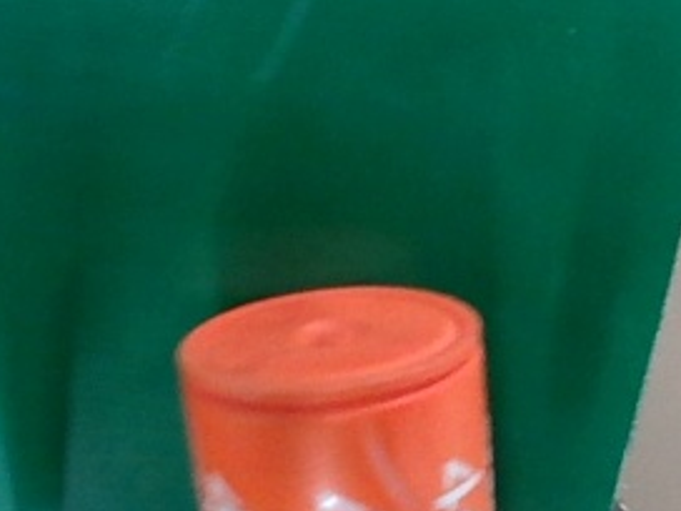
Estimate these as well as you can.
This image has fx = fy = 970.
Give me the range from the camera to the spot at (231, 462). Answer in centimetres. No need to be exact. I'd estimate 14 centimetres.
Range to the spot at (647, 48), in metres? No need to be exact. About 0.16 metres.
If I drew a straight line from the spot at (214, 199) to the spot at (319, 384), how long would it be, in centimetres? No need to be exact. Best guess: 4 centimetres.
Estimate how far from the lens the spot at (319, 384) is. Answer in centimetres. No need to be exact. Close to 14 centimetres.
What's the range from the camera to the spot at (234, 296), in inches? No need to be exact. It's roughly 6 inches from the lens.
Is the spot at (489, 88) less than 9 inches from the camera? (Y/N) Y
